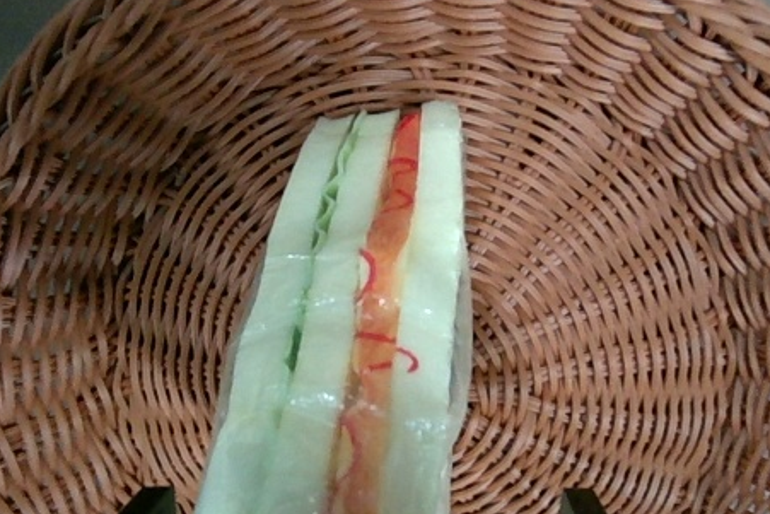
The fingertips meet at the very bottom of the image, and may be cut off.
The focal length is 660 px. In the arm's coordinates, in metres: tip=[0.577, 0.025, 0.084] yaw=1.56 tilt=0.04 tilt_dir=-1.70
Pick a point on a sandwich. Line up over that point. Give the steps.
Sandwich: at (344, 397)
Spot straight below the gripper: (373, 499)
Gap right in the image ≈ -0.004 m
Gap up in the image ≈ 0.032 m
Image right, in the arm's axes = (cos(yaw), sin(yaw)) = (cos(1.56), sin(1.56)) = (0.011, 1.000)
Image up, in the arm's axes = (-sin(yaw), cos(yaw)) = (-1.000, 0.011)
Move = gap right × image right + gap up × image up = -0.004 × (0.011, 1.000) + 0.032 × (-1.000, 0.011) = (-0.032, -0.004) m
New position = tip + move = (0.577, 0.025) + (-0.032, -0.004) = (0.545, 0.021) m
Length of the move = √((-0.032)² + (-0.004)²) = 0.032 m
Lined up to begin with (within 0.02 m)? 0.032 ≥ 0.02, so no
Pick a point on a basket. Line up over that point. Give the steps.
Basket: at (692, 297)
Spot straight below the gripper: (373, 499)
Gap right in the image ≈ 0.100 m
Gap up in the image ≈ 0.038 m
Image right, in the arm's axes = (cos(yaw), sin(yaw)) = (cos(1.56), sin(1.56)) = (0.011, 1.000)
Image up, in the arm's axes = (-sin(yaw), cos(yaw)) = (-1.000, 0.011)
Move = gap right × image right + gap up × image up = 0.100 × (0.011, 1.000) + 0.038 × (-1.000, 0.011) = (-0.037, 0.100) m
New position = tip + move = (0.577, 0.025) + (-0.037, 0.100) = (0.540, 0.125) m
Length of the move = √((-0.037)² + 0.100²) = 0.107 m
Lined up to begin with (within 0.02 m)? 0.107 ≥ 0.02, so no
